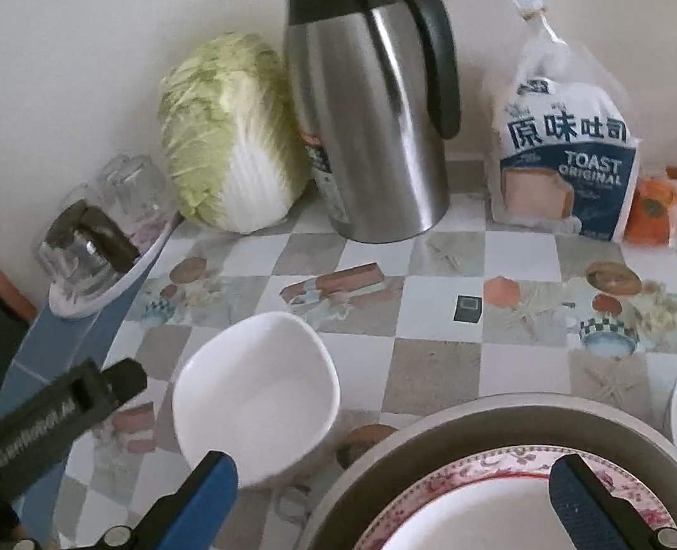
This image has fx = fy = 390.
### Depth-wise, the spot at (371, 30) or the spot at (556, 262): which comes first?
the spot at (371, 30)

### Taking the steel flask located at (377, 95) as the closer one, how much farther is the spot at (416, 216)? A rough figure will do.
7 centimeters

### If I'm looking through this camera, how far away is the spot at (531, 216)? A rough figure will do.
31 centimeters

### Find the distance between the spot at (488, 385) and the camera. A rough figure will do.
24 centimeters

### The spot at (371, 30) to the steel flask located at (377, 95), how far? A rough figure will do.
5 centimeters

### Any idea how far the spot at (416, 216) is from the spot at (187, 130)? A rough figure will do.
22 centimeters

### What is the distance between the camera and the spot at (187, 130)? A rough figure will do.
31 centimeters

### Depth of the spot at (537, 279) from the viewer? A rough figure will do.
29 centimeters

